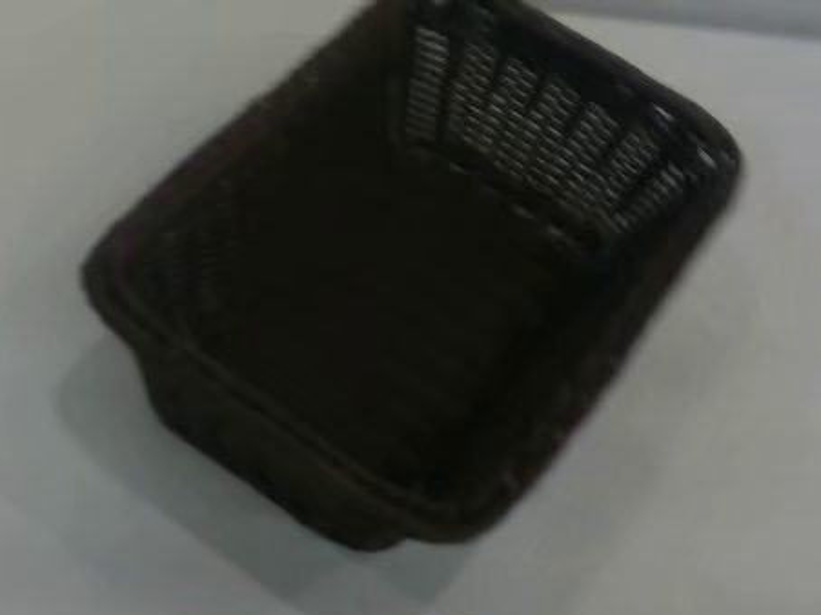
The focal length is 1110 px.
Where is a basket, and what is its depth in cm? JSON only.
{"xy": [379, 295], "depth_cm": 55.1}
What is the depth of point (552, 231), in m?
0.569
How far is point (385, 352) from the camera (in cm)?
53.5
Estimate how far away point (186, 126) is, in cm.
63.6
